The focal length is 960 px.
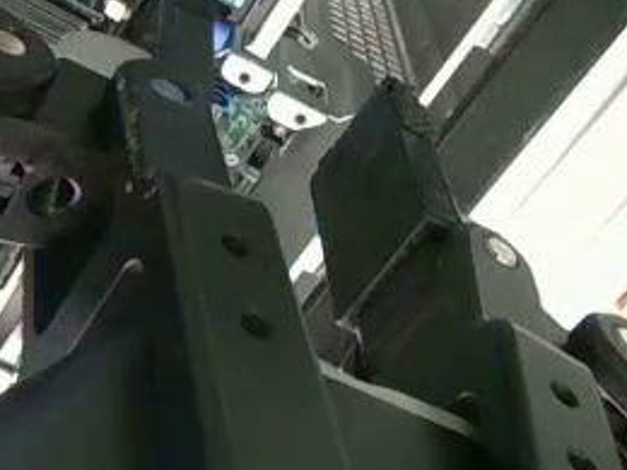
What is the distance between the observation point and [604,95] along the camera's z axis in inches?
16.71

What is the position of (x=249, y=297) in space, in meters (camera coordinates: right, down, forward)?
(-0.006, 0.005, 0.083)

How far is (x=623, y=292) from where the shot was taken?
486 mm

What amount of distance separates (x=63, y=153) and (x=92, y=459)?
46 millimetres

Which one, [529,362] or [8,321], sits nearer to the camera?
[529,362]

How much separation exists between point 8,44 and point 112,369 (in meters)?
0.045

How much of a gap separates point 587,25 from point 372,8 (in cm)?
12.6

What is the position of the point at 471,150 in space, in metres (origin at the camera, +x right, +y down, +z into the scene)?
(0.038, -0.021, 0.234)

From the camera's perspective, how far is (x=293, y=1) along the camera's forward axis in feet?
0.756

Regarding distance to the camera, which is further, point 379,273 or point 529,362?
point 379,273

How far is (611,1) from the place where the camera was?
21.4cm

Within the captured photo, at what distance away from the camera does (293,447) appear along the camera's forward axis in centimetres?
7.1

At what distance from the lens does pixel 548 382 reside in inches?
3.79

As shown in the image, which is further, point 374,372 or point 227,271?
point 374,372

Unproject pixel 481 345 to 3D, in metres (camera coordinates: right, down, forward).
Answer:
(0.017, 0.011, 0.103)

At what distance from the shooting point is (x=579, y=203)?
17.98 inches

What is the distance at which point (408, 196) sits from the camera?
0.435 feet

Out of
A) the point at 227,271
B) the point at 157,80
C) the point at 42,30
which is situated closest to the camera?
the point at 227,271

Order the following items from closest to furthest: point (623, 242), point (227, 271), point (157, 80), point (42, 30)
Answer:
point (227, 271), point (157, 80), point (42, 30), point (623, 242)

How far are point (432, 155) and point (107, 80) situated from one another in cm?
5.0

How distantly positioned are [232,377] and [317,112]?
17.5 cm

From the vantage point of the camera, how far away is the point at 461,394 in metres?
0.102

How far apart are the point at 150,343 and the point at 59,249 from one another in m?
0.032
